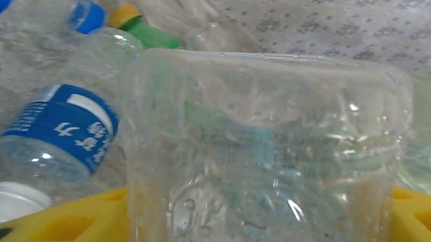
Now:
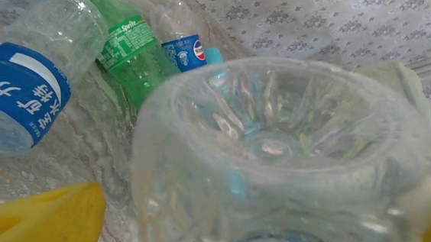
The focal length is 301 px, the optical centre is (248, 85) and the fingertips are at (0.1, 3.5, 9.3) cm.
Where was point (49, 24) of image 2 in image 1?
[98, 63]
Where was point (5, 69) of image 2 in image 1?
[64, 110]
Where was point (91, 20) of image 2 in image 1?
[133, 54]
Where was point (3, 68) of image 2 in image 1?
[62, 109]
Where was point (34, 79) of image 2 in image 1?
[88, 117]
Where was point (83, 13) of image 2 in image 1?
[126, 48]
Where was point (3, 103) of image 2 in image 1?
[64, 143]
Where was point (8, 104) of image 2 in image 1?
[68, 144]
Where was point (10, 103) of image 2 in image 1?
[69, 142]
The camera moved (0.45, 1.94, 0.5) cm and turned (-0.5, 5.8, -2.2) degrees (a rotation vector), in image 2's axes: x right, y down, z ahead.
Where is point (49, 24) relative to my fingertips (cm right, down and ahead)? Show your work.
Same point in image 1: (98, 63)
Lens distortion: small
Without the rotation = (98, 63) rotated by (0.5, -5.8, 2.2) degrees = (59, 52)
Disparity in y = 52 - 24 = 28 px
Pixels from centre = 52 - 85 = -33 px
Depth = (focal length * move down - pixels from centre * move ahead) / disparity = (301 * 1.94 - (-33) * 0.5) / 28 = (583.94 - (-16.5)) / 28 = 600.44 / 28 = 21.4 cm
Right of the camera ~ -14.4 cm
Down from the camera ~ -4.4 cm
Offset = (right, down, depth) - fingertips = (-14.4, -4.4, 21.4) - (0.1, 3.5, 9.3) = (-14.5, -7.9, 12.1) cm
Between the fingers? no
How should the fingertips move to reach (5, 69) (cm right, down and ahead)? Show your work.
Same point in image 1: (64, 110)
Lens distortion: small
Without the rotation = (64, 110) rotated by (0.5, -5.8, 2.2) degrees = (18, 101)
Disparity in y = 101 - 69 = 32 px
Pixels from centre = 101 - 85 = 16 px
Depth = (focal length * move down - pixels from centre * move ahead) / disparity = (301 * 1.94 - 16 * 0.5) / 32 = (583.94 - 8) / 32 = 575.94 / 32 = 18.0 cm
Right of the camera ~ -14.7 cm
Down from the camera ~ -0.9 cm
Offset = (right, down, depth) - fingertips = (-14.7, -0.9, 18.0) - (0.1, 3.5, 9.3) = (-14.8, -4.4, 8.7) cm
Between the fingers? no
